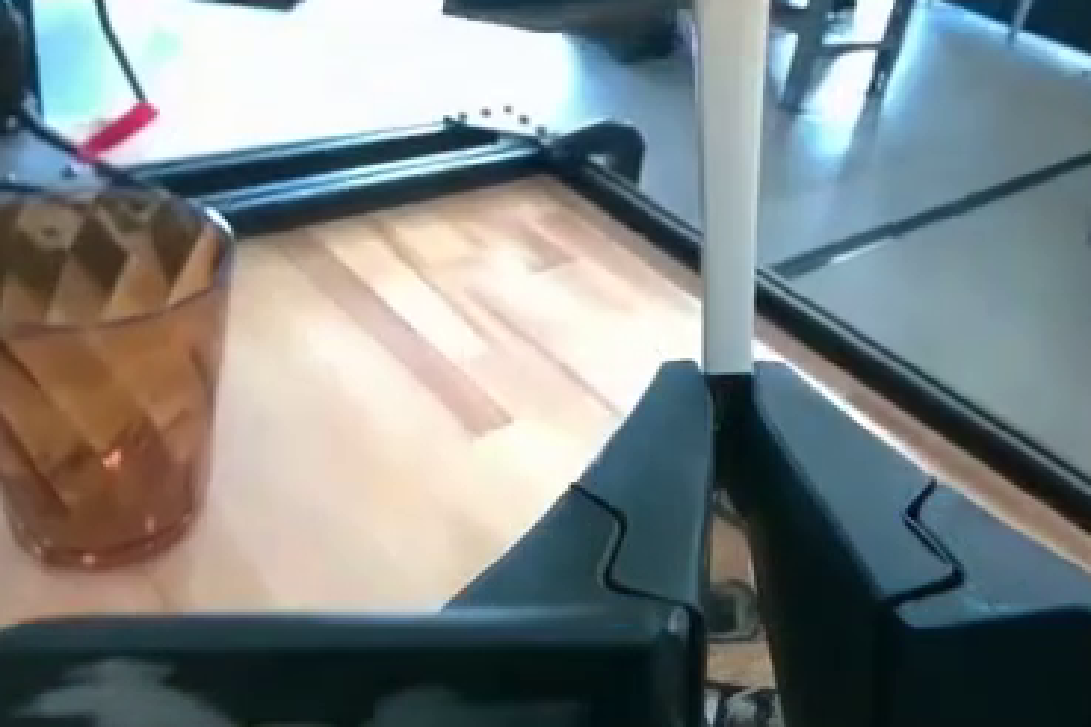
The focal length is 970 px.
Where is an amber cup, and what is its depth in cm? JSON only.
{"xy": [75, 276], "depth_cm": 33.9}
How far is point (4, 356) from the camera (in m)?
0.281
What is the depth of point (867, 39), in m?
3.624
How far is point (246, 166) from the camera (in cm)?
57.0
